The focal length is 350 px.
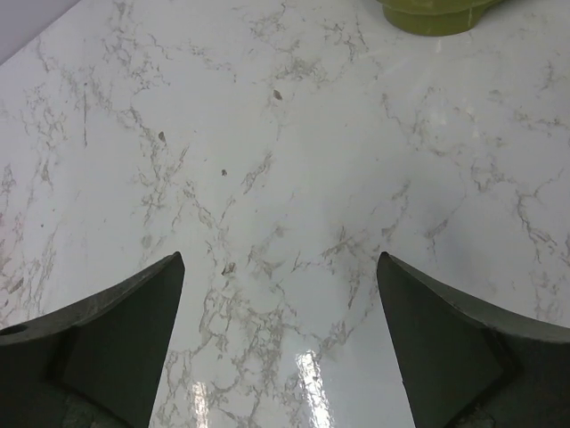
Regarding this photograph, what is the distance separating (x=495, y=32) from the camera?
0.757ft

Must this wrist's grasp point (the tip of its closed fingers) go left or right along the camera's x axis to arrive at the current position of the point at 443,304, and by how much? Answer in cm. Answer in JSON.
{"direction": "right", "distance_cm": 4.4}

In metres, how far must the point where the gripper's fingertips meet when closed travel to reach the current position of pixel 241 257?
0.124

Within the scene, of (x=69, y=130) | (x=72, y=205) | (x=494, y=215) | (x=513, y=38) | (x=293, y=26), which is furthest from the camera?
(x=69, y=130)

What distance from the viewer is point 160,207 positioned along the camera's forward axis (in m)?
0.320

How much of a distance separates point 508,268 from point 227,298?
0.185m

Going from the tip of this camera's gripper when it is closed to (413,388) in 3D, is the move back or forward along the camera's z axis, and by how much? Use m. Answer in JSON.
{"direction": "back", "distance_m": 0.038}

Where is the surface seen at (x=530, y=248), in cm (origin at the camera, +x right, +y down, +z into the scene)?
(13.6, 1.8, 19.0)

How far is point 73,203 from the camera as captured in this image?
380 mm

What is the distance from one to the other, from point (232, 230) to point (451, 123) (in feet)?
0.576

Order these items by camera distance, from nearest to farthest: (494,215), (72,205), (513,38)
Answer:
(494,215) < (513,38) < (72,205)

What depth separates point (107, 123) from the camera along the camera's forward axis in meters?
0.394

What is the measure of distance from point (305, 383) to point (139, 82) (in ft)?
1.158

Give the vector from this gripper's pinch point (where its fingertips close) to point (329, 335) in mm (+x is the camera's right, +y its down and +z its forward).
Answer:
(32, 57, 75)

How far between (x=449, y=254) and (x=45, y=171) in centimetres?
45.3

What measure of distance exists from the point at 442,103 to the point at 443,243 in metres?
0.096

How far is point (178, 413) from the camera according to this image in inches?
10.04

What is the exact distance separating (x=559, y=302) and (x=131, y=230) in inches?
12.80

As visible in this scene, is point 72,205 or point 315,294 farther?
point 72,205

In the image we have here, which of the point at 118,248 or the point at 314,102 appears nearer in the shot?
the point at 314,102

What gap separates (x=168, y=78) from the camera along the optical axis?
36.8cm

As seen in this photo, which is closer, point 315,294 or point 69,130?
point 315,294

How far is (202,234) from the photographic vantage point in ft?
0.954

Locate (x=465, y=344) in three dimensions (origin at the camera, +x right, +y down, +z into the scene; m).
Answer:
(0.042, 0.030, 0.079)

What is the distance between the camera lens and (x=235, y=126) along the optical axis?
1.010 feet

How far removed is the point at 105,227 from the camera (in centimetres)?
34.5

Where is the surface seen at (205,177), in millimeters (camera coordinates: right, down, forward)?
(-69, -32, 306)
